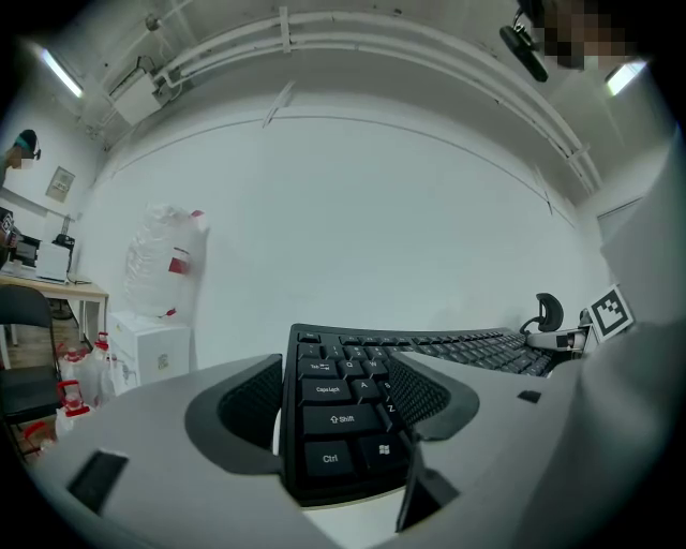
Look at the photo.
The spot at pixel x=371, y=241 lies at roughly 68 cm from the camera.
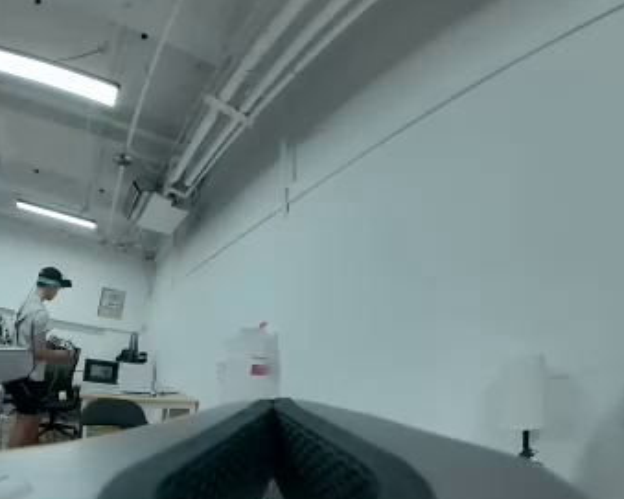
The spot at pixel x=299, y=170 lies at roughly 193 cm from the camera.
